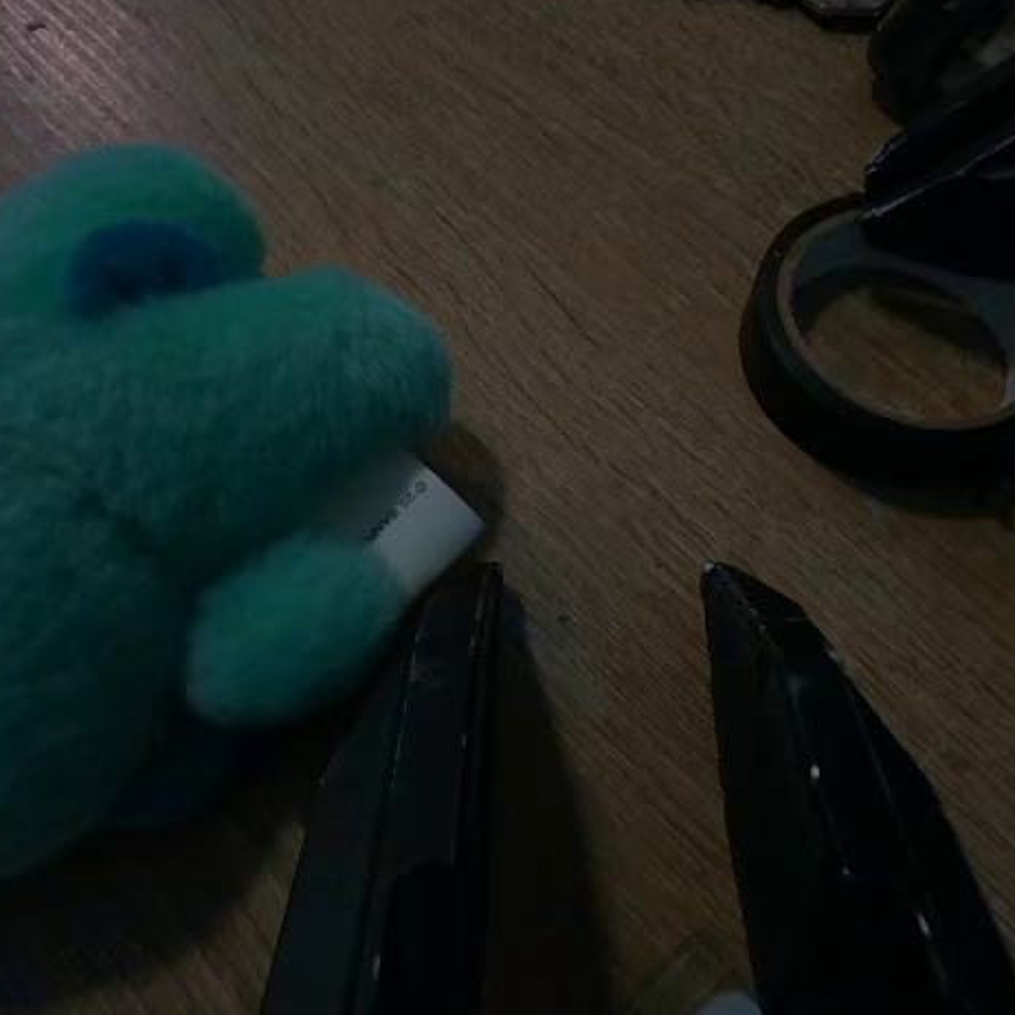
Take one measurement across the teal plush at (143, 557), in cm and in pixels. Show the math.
Real span: about 8.0 cm
Edge pixels: (143, 146), (143, 827)
Span in the image = 827 - 146 = 681 px
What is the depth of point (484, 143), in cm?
15.7
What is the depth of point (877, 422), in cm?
12.4
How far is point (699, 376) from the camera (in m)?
0.14
